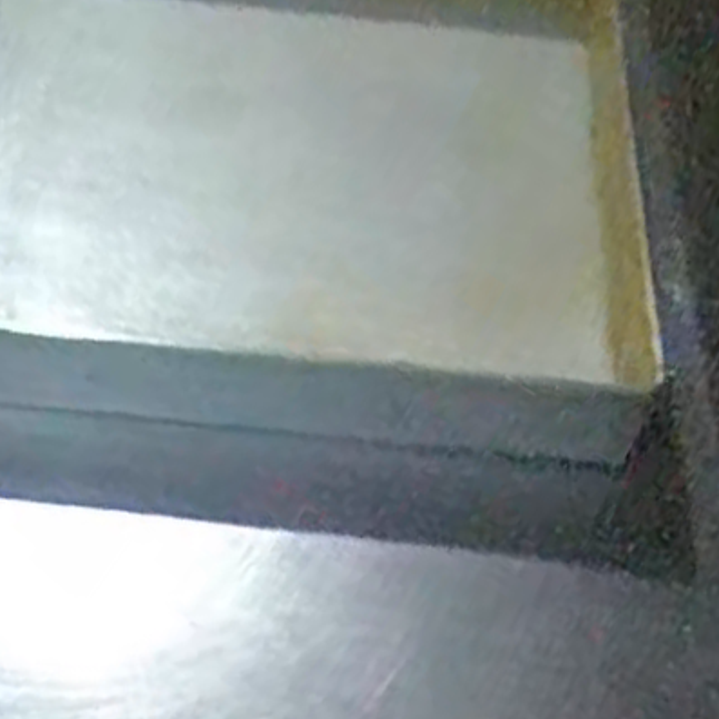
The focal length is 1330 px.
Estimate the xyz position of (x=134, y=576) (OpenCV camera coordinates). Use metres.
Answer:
(-0.103, 0.100, 0.607)

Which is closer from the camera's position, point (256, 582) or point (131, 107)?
point (256, 582)

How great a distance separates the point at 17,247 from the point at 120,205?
0.212 feet

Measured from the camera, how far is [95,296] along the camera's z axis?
73.4cm

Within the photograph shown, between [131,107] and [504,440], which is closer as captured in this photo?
[504,440]

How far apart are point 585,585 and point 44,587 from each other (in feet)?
0.821

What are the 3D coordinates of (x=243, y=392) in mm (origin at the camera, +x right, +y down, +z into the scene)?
(-56, 16, 645)

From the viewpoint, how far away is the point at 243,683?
1.959 ft

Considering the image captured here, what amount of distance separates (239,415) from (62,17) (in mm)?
385

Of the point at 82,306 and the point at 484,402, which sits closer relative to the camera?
the point at 484,402

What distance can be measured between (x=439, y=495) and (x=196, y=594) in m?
0.135

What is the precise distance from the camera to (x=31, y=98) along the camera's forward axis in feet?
2.780

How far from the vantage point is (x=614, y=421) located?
0.631 metres

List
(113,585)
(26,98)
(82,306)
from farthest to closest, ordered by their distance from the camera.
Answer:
(26,98) > (82,306) > (113,585)

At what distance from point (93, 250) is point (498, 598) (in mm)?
309

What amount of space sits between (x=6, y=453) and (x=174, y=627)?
14.0cm

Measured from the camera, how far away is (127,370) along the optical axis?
2.110 feet

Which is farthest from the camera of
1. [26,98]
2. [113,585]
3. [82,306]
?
[26,98]

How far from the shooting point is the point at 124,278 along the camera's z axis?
2.436ft

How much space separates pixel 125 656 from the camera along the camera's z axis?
1.945 feet

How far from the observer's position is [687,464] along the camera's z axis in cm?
62.8

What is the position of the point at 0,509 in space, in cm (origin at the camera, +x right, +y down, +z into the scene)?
(-16.8, 7.0, 61.9)

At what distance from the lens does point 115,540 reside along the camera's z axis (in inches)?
24.17
